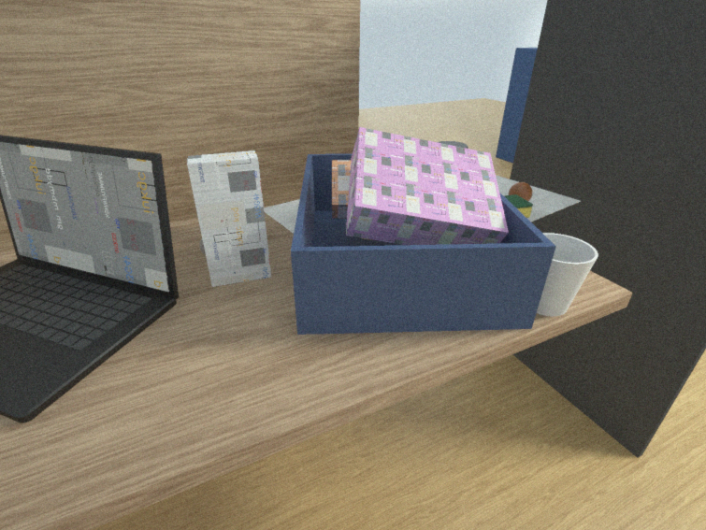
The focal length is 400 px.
Question: Please determine how far apart the laptop @ (67, 269) and the box @ (422, 193) are. Reply in plain English.
Answer: Around 54.8 centimeters.

Question: Tell me the distance from the viewpoint to the ball @ (521, 191). Reply in plain English.
Answer: Maybe 84.9 centimeters.

Question: In this photo, does the box @ (422, 193) lie less than 40 centimeters from the point the shot was taken from? Return a boolean.
Answer: False

Question: Range to the laptop @ (67, 269)? Reply in plain English.
Answer: Its depth is about 60.8 centimeters.

